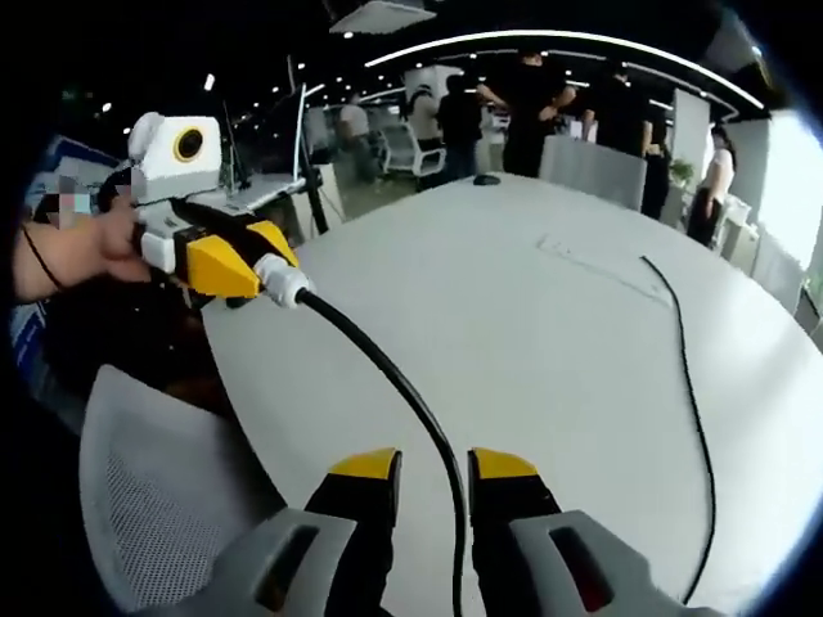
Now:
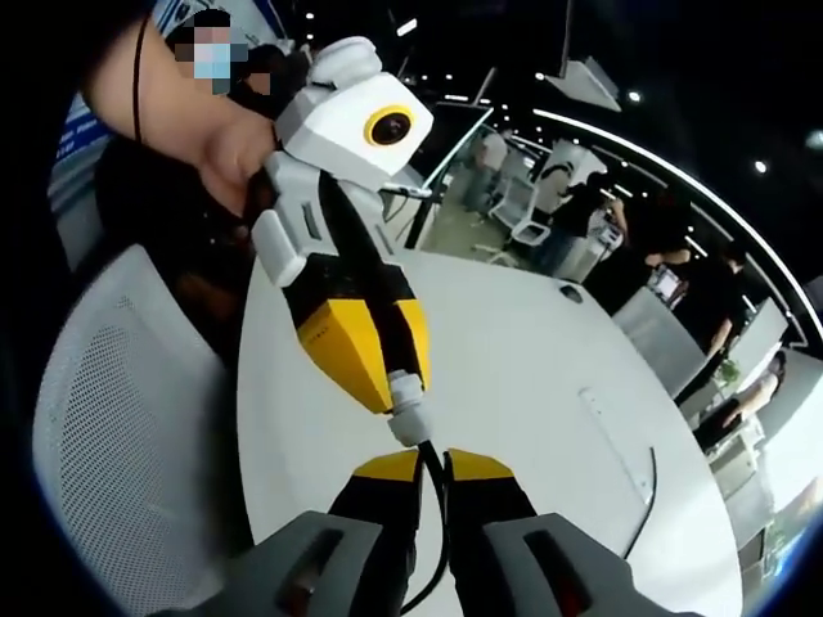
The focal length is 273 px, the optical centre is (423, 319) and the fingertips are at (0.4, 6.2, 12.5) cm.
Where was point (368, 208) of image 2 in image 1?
[213, 199]
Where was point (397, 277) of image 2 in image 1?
[245, 217]
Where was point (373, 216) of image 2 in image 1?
[219, 201]
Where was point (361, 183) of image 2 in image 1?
[200, 189]
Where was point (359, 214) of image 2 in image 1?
[207, 204]
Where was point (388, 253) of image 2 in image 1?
[237, 211]
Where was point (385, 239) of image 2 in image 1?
[230, 208]
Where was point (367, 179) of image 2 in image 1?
[201, 184]
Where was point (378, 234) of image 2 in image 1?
[228, 207]
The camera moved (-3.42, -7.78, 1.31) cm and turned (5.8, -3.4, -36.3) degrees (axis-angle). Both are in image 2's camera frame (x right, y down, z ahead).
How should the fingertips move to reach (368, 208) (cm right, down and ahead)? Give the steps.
Match in image 1: (213, 199)
Lens distortion: too large to triangulate
Depth by eye ≈ 14.1 cm
Right of the camera ≈ -3.1 cm
Down from the camera ≈ -6.2 cm
Offset = (right, down, depth) - fingertips = (-3.1, -6.2, 14.1) - (0.4, 6.2, 12.5) = (-3.5, -12.4, 1.6) cm
Between the fingers? no
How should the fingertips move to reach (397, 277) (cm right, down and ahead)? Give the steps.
Match in image 1: (245, 217)
Lens distortion: too large to triangulate
Depth by eye ≈ 13.3 cm
Right of the camera = (x - centre x) × depth / focal length = (397 - 423) × 13.3 / 273 = -1.3 cm
Down from the camera = (y - centre y) × depth / focal length = (277 - 319) × 13.3 / 273 = -2.0 cm
Offset = (right, down, depth) - fingertips = (-1.3, -2.0, 13.3) - (0.4, 6.2, 12.5) = (-1.7, -8.2, 0.8) cm
Between the fingers? no
